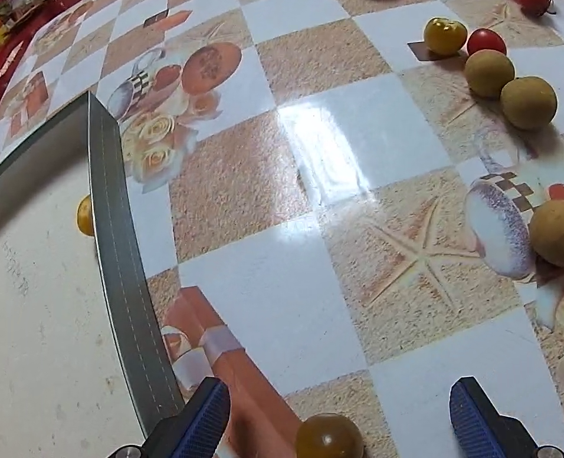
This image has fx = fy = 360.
- Need the farther of the point at column 434, row 434 and the point at column 464, row 184 from the camera. Reply in plain English.
- As for the point at column 434, row 434 and the point at column 464, row 184, the farther away is the point at column 464, row 184.
- what's the gap in depth from the point at column 469, row 272 to the point at column 188, row 215
No need to be exact. Reply in plain English.
- The front-to-back separation from the point at column 469, row 272 back to the point at column 188, row 215 is 46 millimeters.
- please estimate depth for the point at column 468, row 240
No need to be exact. Reply in plain English.
- The depth of the point at column 468, row 240 is 128 millimeters.
- Does the camera see the point at column 390, row 250 from a shorter distance than the point at column 444, row 352?
- no
- Distance of the point at column 444, row 352 relative to the point at column 390, row 250? No need to be exact. Reply in plain English.
- Going straight from the point at column 390, row 250 to the point at column 444, row 352 covers 44 millimeters.
- how far is the point at column 188, row 215 from the point at column 434, row 434 in real life
No need to be exact. Reply in plain English.
- The point at column 188, row 215 lies at a distance from the point at column 434, row 434 of about 140 millimeters.
